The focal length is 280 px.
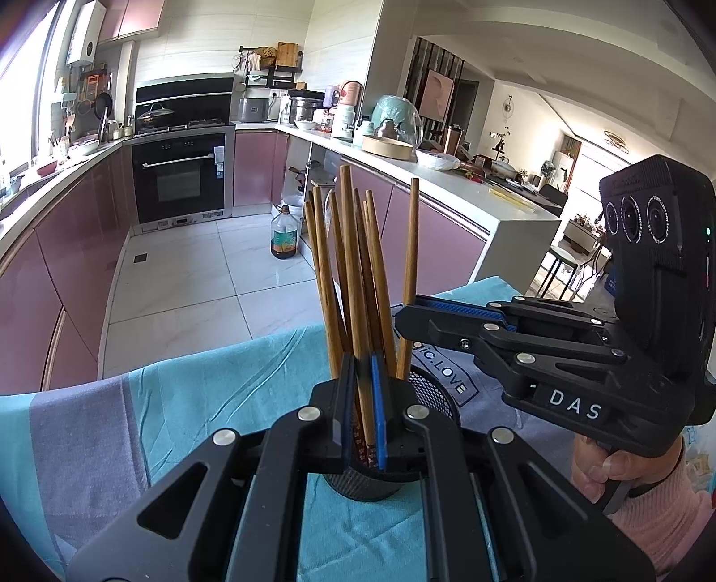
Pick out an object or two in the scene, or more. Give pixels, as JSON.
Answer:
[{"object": "pink sleeve", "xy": [662, 519]}, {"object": "mesh cup", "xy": [430, 394]}]

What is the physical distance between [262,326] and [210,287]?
432mm

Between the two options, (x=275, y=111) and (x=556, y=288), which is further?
(x=556, y=288)

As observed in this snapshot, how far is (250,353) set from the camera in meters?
0.273

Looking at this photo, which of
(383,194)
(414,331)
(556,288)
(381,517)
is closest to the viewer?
(414,331)

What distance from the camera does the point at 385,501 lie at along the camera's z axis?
0.183 meters

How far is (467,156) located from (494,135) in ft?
6.738

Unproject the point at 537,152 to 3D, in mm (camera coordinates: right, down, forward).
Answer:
(3683, -2846, 4337)

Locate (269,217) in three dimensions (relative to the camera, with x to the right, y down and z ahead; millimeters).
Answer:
(-764, -606, 2166)

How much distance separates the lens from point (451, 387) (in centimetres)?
29.3

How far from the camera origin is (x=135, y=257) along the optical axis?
4.700 feet

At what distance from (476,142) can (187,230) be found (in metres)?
4.119

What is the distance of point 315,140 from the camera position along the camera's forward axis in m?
1.300

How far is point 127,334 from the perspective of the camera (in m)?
0.983

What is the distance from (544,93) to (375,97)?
3.407m

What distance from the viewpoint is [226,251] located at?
1.678 metres

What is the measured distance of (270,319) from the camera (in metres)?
1.304

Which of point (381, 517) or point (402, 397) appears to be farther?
point (381, 517)
